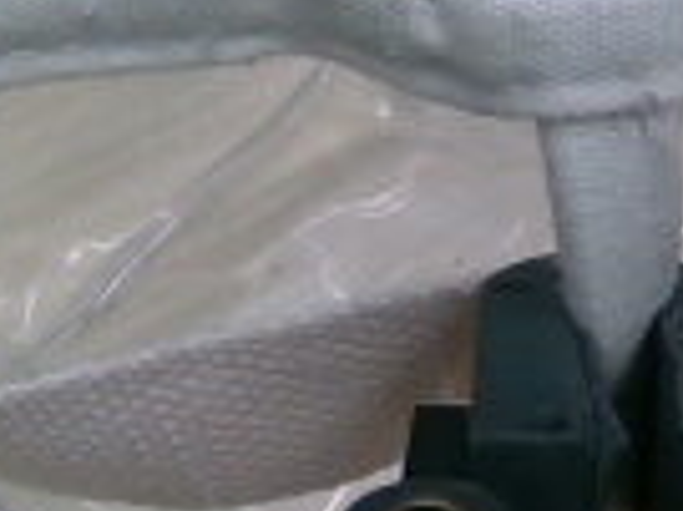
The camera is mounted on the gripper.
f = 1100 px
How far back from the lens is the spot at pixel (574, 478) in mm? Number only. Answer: 77
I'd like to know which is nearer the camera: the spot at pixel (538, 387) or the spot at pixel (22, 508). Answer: spot at pixel (538, 387)
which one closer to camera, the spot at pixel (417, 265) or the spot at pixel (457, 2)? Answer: spot at pixel (457, 2)
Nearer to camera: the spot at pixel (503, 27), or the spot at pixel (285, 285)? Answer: spot at pixel (503, 27)
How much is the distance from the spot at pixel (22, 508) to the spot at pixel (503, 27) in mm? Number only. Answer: 245
